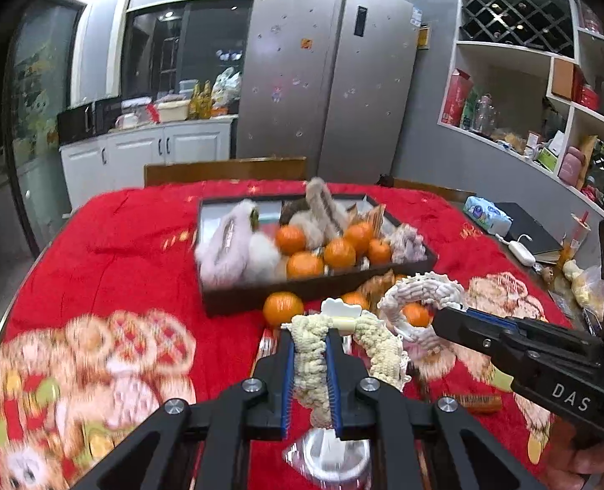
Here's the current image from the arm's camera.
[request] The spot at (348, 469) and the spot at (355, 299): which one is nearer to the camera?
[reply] the spot at (348, 469)
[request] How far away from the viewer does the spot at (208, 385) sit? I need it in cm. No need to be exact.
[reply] 19 cm
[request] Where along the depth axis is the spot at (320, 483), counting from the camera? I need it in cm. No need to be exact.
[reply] 13 cm
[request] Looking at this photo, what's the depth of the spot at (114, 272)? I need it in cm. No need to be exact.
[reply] 28 cm
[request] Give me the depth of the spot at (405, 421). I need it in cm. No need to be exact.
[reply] 6 cm
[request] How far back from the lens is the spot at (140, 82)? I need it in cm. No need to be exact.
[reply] 144 cm
